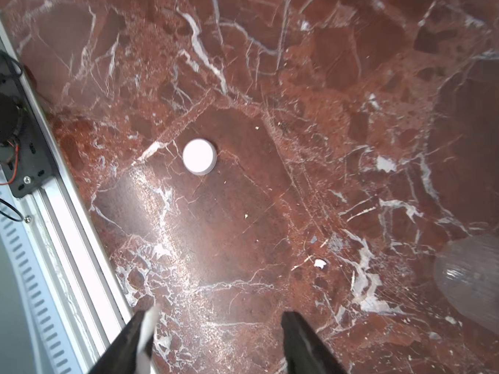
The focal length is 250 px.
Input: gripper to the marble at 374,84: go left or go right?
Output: Right
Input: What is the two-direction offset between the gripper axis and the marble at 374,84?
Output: 17.3 centimeters to the right, 5.3 centimeters up
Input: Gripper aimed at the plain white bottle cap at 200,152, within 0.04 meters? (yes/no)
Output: Yes
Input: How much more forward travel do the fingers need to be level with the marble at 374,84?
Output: 22.7 centimeters
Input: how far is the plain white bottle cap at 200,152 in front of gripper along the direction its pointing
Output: 21.5 centimeters
